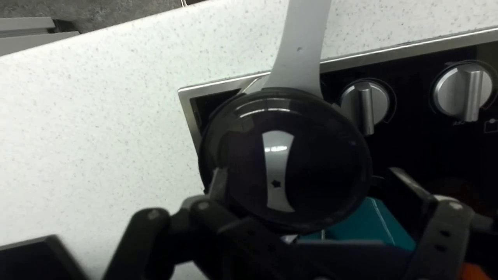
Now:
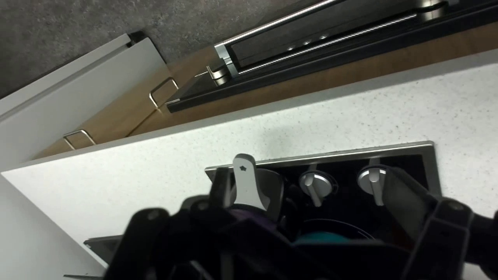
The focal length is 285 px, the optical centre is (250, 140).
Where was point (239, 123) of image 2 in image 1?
out of view
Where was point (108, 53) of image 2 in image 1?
[20, 30]
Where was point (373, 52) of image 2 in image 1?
out of view
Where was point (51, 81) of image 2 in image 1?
out of view
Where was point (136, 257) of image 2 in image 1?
on the gripper
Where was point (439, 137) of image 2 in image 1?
out of view
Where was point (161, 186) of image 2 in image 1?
[86, 136]
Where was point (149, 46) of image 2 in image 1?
hidden
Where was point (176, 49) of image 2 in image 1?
hidden
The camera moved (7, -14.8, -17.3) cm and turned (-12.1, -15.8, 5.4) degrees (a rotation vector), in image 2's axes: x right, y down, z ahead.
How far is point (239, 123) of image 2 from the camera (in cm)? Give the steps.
Same point in image 1: out of view, so can't triangulate
Depth ≈ 36.3 cm
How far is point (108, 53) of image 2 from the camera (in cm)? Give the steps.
Same point in image 1: (20, 30)
Lens distortion: small
Corrected for the turn = (20, 30) rotated by (12.1, 15.8, -5.4) degrees = (104, -2)
Parallax in y = -2 − 53 = -55 px
Pixels from centre = -2 − 140 = -142 px
Depth = (focal length × move down − pixels from centre × move ahead) ÷ parallax = (285 × (-14.8) − (-142) × (-17.3)) ÷ (-55) = (-4218 − 2456.6) ÷ (-55) = -6674.6 ÷ (-55) = 121.4 cm
